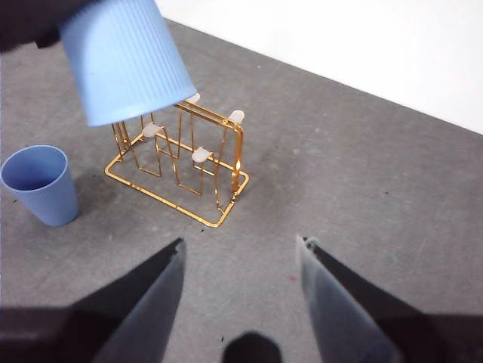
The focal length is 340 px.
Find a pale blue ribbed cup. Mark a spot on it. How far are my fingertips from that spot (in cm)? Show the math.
Where the fingertips would meet: at (247, 246), depth ≈ 13.4 cm
Pale blue ribbed cup: at (128, 68), depth ≈ 20.4 cm
Forward = object depth − fingertip depth = 20.4 − 13.4 = 7.0 cm
Right of the fingertips ≈ -7.1 cm
Down from the fingertips ≈ -9.3 cm
Total distance = √(forward² + right² + down²) = √(7.0² + (-7.1)² + (-9.3)²) = 13.6 cm
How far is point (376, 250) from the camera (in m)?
0.55
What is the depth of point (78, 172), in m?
0.58
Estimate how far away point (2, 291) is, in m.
0.45
